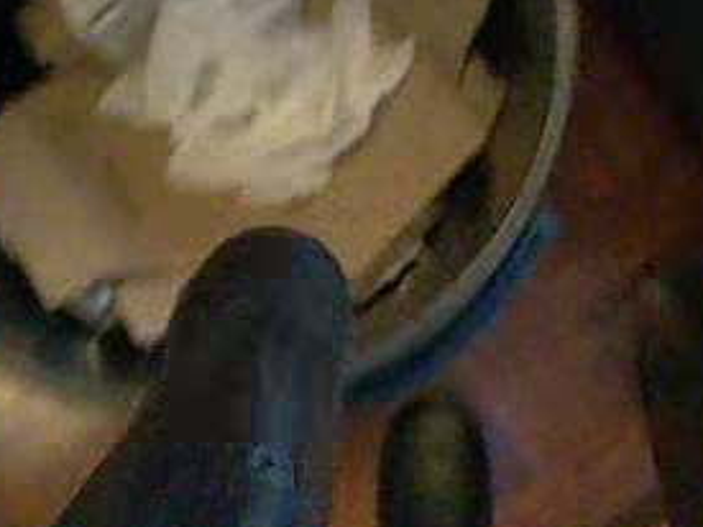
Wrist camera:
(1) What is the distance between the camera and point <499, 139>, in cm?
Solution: 46.3 centimetres
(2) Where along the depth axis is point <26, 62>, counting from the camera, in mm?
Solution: 527 millimetres
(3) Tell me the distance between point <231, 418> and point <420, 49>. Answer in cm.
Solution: 45.5 centimetres
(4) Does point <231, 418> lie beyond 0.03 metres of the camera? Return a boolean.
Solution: True
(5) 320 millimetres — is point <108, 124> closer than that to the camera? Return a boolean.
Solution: False
